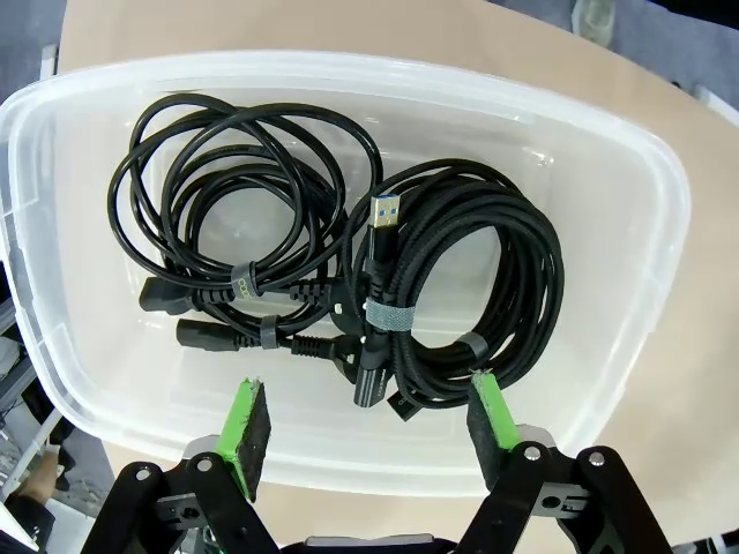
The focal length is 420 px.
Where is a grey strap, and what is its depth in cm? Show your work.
Position in the image: (388, 315)
Edges: (366, 313), (412, 322)
Size in the image = √((412 - 366)² + (322 - 313)²) = 47 px
True size ≈ 2.2 cm
Depth = focal length × true size / size in the image = 420 × 2.2 / 47 = 19.7 cm
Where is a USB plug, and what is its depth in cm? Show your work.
Position in the image: (386, 218)
Edges: (384, 195), (384, 227)
Size in the image = 227 - 195 = 32 px
True size ≈ 1.5 cm
Depth = focal length × true size / size in the image = 420 × 1.5 / 32 = 19.7 cm
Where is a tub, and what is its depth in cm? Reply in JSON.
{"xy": [601, 207], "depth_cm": 19.3}
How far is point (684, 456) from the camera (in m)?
0.382
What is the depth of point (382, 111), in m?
0.223
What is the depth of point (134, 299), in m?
0.281
